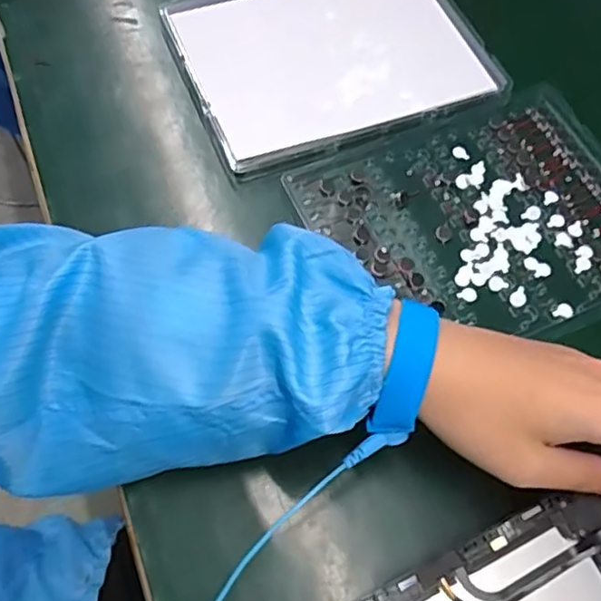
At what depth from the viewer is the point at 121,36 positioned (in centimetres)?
48.1

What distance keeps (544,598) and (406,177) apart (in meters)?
0.260

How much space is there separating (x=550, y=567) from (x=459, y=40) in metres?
0.359

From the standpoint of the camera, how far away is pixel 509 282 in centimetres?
38.8

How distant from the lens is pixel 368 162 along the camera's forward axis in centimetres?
42.6

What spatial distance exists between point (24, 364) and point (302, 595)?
171 millimetres

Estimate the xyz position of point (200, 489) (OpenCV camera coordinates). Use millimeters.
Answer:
(-52, 99, 327)

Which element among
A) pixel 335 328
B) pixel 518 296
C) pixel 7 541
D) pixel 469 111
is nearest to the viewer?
pixel 335 328

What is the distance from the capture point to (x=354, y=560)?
30.8cm

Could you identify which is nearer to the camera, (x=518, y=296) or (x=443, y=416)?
(x=443, y=416)

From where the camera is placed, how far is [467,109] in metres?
0.445

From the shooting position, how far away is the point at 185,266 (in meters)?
0.293

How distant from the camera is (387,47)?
46.7 cm

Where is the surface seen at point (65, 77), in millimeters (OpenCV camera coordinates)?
(-171, -163, 463)

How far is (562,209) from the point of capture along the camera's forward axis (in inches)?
16.25

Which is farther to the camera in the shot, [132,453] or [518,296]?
[518,296]

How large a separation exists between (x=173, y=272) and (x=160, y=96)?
0.701 feet

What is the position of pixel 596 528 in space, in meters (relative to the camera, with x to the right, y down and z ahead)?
(0.141, 0.109, 0.296)

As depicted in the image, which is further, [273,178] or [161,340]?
[273,178]

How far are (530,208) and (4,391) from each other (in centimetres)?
32.9

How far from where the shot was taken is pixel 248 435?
292 millimetres

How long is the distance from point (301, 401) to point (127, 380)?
3.28 inches

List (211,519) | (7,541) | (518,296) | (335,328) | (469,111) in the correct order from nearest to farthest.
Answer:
(335,328) < (211,519) < (518,296) < (469,111) < (7,541)
